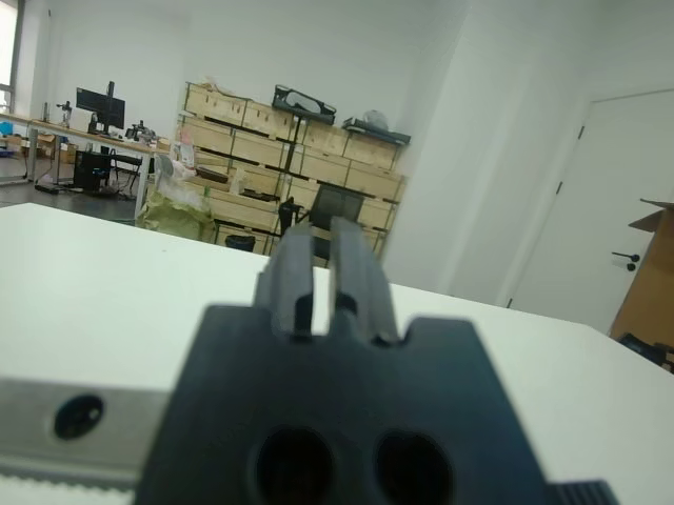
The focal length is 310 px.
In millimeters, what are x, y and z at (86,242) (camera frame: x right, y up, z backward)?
(-395, 19, -520)

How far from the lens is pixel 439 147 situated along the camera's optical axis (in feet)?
8.79

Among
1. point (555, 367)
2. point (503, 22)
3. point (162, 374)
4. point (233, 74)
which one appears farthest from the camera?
point (233, 74)

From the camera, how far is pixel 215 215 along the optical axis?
2.84 metres

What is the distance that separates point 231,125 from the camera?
9.538ft

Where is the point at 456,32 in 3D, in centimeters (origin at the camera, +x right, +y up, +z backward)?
(110.7, 181.9, -251.6)

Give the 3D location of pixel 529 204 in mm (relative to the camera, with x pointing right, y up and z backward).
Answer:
(1785, 425, -2658)

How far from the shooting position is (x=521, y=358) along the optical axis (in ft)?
1.70

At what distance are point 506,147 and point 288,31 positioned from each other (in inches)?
93.65

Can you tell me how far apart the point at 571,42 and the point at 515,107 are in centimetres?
66.2

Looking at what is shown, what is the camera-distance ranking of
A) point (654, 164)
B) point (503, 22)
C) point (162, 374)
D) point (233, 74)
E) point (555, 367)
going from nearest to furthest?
point (162, 374), point (555, 367), point (654, 164), point (503, 22), point (233, 74)

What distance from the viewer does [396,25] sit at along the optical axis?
10.264 ft

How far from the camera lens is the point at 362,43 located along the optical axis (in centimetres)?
315.4

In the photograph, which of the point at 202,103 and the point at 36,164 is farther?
the point at 36,164

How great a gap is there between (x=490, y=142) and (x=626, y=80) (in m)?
0.94

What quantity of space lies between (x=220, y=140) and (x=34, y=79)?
8.145ft

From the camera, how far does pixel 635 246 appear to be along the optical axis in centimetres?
174.7

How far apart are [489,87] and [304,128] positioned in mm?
1613

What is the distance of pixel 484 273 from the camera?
277.5cm

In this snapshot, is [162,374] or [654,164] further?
[654,164]

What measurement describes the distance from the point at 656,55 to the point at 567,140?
747mm

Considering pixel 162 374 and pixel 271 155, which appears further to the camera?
pixel 271 155

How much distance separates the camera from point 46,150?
3705mm
